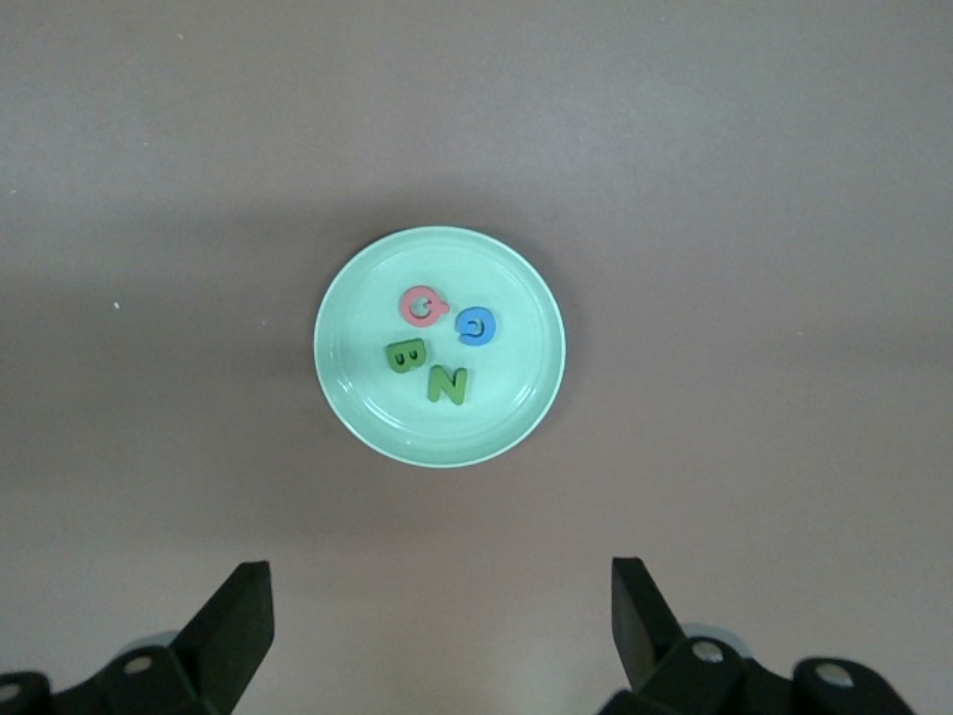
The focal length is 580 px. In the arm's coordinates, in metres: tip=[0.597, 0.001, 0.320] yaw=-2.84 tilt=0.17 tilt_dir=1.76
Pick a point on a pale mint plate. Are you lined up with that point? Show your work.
Pale mint plate: pixel (444, 401)
Where the gripper would land: (469, 322)
Offset right in the picture ≈ -0.023 m
Offset up in the picture ≈ -0.069 m
Picture right, in the arm's axes = (cos(yaw), sin(yaw)) = (cos(-2.84), sin(-2.84)) = (-0.955, -0.297)
Picture up, in the arm's axes = (-sin(yaw), cos(yaw)) = (0.297, -0.955)
Move = offset right × picture right + offset up × picture up = -0.023 × (-0.955, -0.297) + (-0.069) × (0.297, -0.955) = (0.001, 0.073) m
New position = tip + move = (0.597, 0.001) + (0.001, 0.073) = (0.598, 0.074) m
Length of the move = √(0.001² + 0.073²) = 0.073 m
Lined up (within 0.02 m)? 0.073 ≥ 0.02, so no
